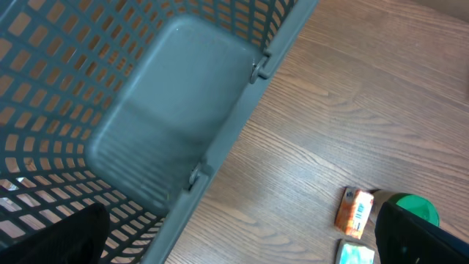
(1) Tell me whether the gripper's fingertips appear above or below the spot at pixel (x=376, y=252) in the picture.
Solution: above
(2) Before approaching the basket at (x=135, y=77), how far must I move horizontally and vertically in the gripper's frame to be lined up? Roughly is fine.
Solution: left: 195 mm, then down: 35 mm
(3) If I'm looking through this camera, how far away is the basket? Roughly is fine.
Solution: 464 mm
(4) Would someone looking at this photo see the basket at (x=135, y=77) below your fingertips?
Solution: no
